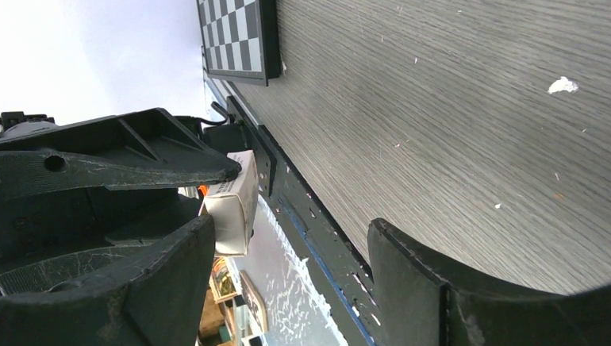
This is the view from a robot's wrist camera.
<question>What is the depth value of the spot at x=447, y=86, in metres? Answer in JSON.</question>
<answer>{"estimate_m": 0.189}</answer>
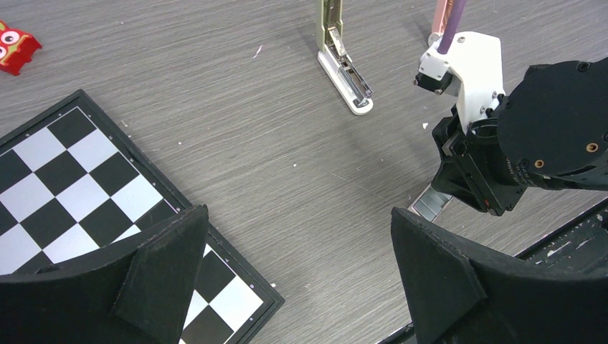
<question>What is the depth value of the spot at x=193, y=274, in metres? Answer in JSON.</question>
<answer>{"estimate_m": 0.130}</answer>
